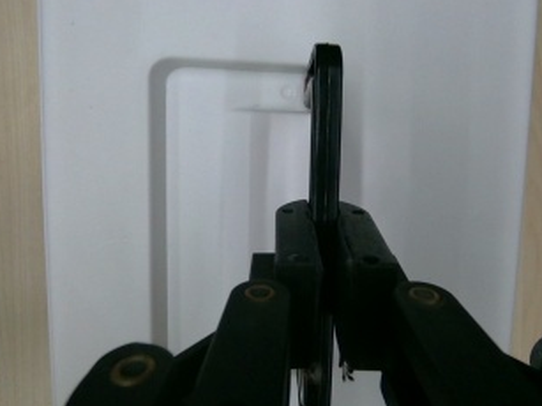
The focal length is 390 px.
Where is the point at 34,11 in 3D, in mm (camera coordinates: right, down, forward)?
(-190, -154, 310)

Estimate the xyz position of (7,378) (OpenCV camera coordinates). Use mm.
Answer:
(-220, 147, 323)

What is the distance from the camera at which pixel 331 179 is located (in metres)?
0.093

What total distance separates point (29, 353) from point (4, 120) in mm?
193

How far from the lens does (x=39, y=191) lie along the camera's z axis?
1.042 feet

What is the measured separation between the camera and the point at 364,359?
7.6 centimetres

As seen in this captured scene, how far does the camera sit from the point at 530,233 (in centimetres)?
37.4

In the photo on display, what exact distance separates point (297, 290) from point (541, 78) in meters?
0.410

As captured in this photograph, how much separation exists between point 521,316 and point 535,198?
0.120 meters

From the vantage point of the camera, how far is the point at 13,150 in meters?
0.314

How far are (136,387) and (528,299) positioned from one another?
435mm

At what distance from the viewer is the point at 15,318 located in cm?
32.1

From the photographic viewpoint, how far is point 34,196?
31.7cm

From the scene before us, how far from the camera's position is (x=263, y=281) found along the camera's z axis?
7.5 cm

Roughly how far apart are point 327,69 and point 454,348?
0.208 feet

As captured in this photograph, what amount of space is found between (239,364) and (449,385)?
0.028 metres

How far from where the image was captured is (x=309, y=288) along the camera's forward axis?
0.077m

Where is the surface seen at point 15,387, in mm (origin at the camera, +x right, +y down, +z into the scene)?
(-214, 155, 324)
